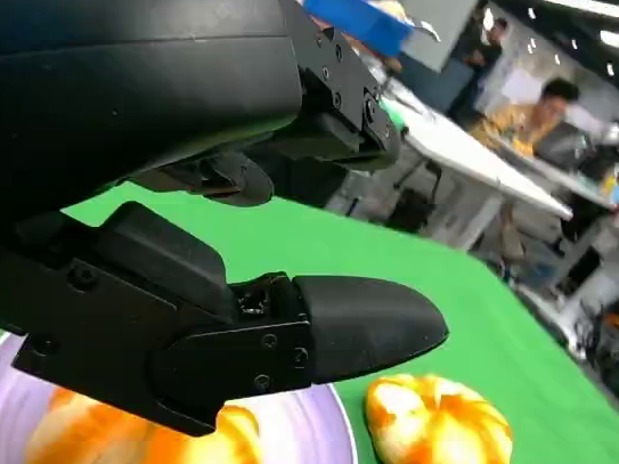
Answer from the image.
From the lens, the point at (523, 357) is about 50 centimetres away.
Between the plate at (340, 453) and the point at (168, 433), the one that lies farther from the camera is the plate at (340, 453).
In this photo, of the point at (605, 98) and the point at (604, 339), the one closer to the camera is the point at (604, 339).
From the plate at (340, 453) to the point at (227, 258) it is 21 centimetres.
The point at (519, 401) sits 42 centimetres from the camera.
